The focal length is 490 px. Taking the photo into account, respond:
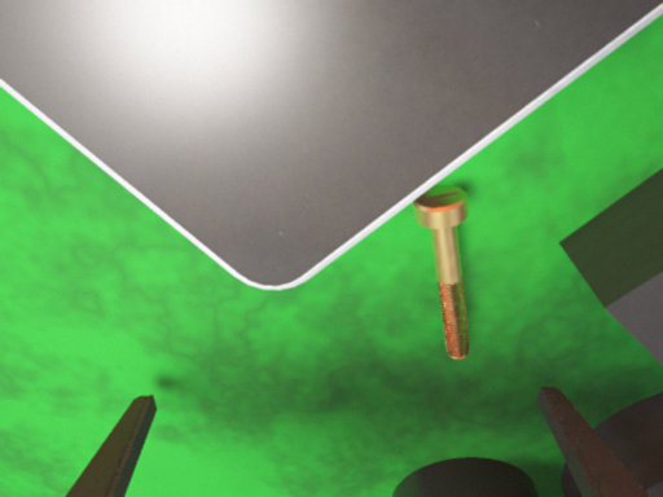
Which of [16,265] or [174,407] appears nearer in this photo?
[16,265]

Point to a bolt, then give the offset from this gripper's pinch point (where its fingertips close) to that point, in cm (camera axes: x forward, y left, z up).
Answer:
(443, 220), offset (-3.1, -1.5, 4.0)

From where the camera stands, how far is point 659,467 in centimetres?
10.8

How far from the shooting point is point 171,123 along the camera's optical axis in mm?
77

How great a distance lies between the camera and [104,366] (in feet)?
0.387

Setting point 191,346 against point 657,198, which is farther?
point 191,346

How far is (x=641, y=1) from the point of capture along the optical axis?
67 millimetres

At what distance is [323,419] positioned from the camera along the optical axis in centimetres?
12.6

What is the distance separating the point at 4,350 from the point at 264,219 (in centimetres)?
7.7

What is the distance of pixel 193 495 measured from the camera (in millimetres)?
146

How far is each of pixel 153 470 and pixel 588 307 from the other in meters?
0.122

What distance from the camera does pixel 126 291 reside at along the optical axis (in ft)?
0.347

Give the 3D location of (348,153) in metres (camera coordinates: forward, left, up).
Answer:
(0.079, -0.003, 0.015)

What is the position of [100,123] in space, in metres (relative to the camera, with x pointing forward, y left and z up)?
(0.077, 0.036, 0.020)

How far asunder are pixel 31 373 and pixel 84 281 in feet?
0.114

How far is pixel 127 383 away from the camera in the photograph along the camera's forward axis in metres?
0.121

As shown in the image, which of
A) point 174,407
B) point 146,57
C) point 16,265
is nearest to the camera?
point 146,57

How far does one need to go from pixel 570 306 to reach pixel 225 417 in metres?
0.087
